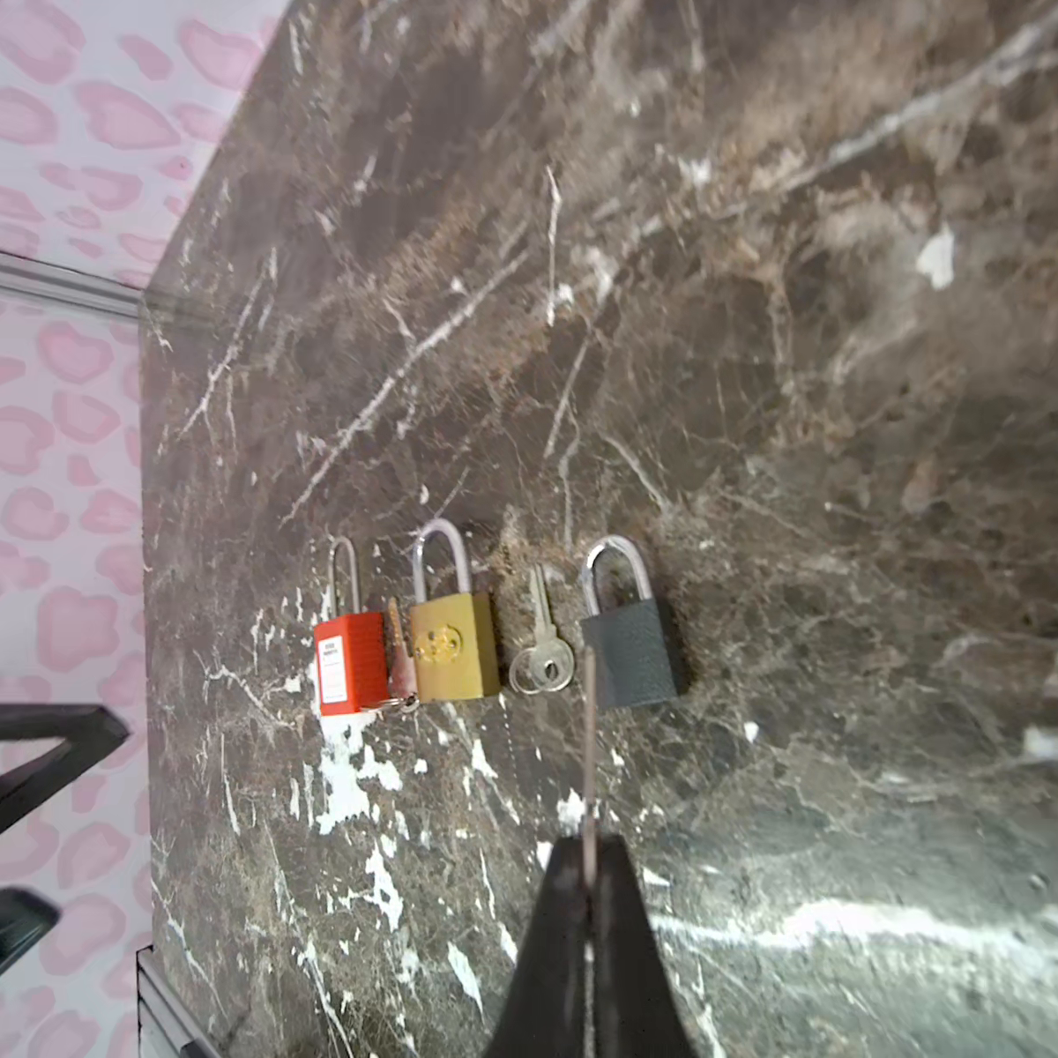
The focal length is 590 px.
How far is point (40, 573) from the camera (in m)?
0.672
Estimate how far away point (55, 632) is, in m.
0.673
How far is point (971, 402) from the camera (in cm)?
13.1
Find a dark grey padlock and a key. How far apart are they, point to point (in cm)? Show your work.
Dark grey padlock: pixel (638, 663), depth ≈ 17.8 cm
Key: pixel (550, 655), depth ≈ 21.8 cm
Gap in the image plane ≈ 2.9 cm
Depth gap = 21.8 - 17.8 = 4.0 cm
Distance = sqrt(gap in the image plane^2 + depth gap^2) = sqrt(2.9^2 + 4.0^2) = 4.9 cm
